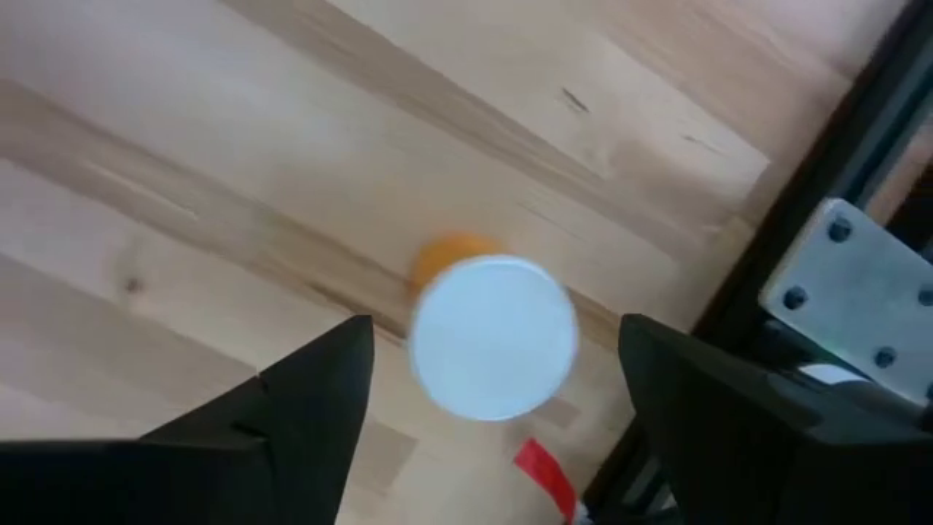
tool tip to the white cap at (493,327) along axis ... 0.5 inches.
